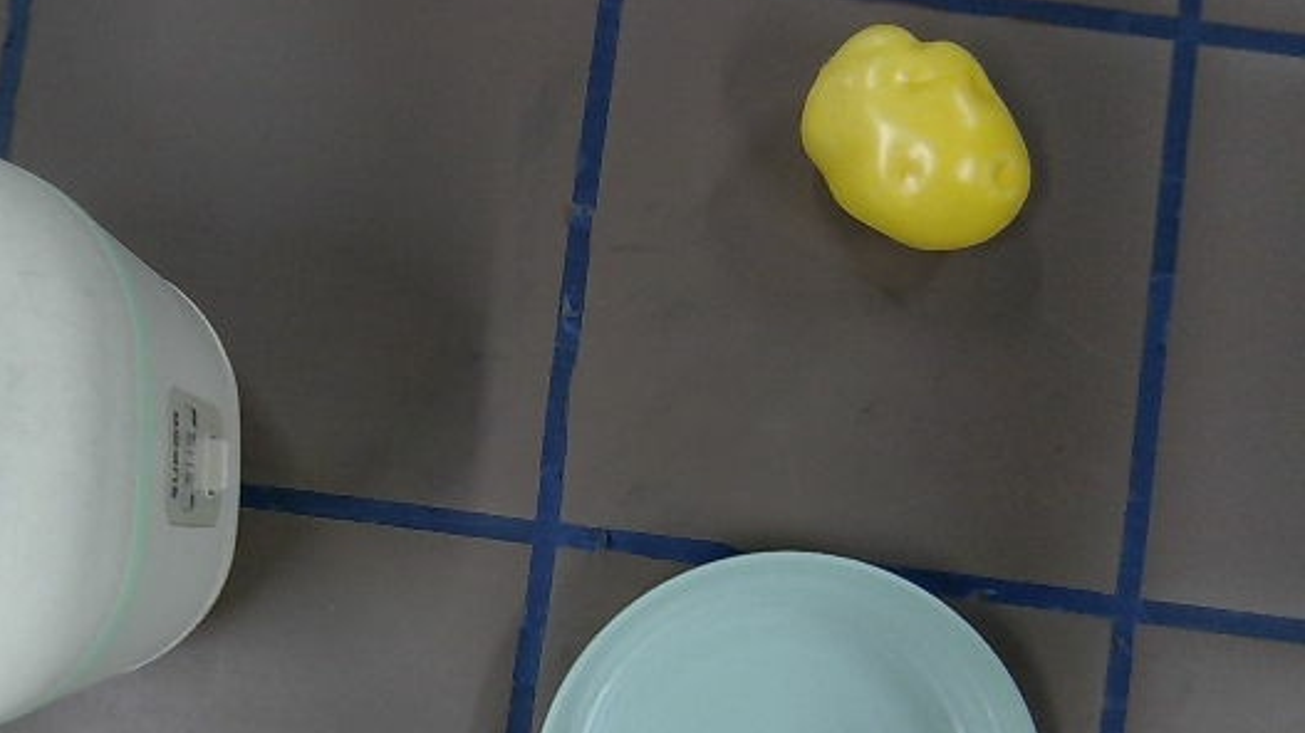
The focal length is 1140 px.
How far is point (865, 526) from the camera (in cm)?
47.2
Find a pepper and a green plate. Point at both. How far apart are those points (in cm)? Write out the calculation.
Pepper: at (912, 137), depth ≈ 42.6 cm
Green plate: at (786, 706), depth ≈ 46.3 cm
Difference in the image plane ≈ 22.2 cm
Depth difference = 46.3 - 42.6 = 3.7 cm
Total distance = √(difference in the image plane² + depth difference²) = √(22.2² + 3.7²) = 22.5 cm
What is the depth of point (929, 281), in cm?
47.3
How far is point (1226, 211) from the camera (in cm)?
47.2
